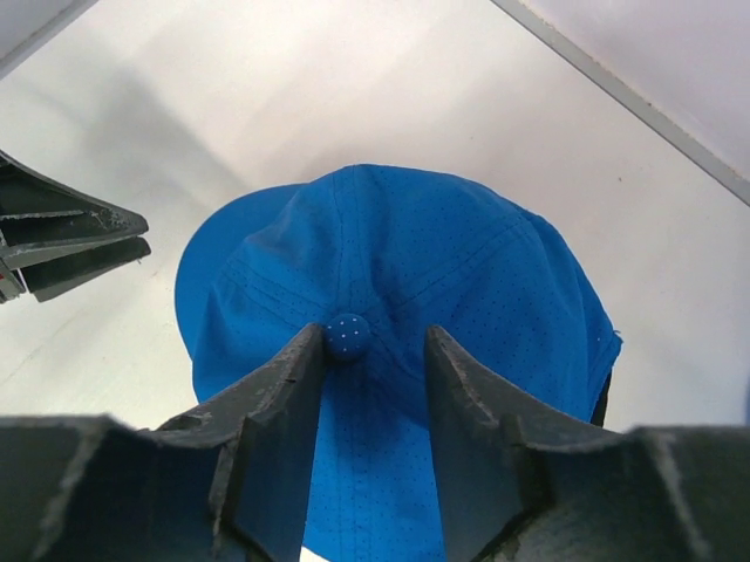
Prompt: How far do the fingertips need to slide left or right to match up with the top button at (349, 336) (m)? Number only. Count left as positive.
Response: 0.008

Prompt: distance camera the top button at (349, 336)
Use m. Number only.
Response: 0.149

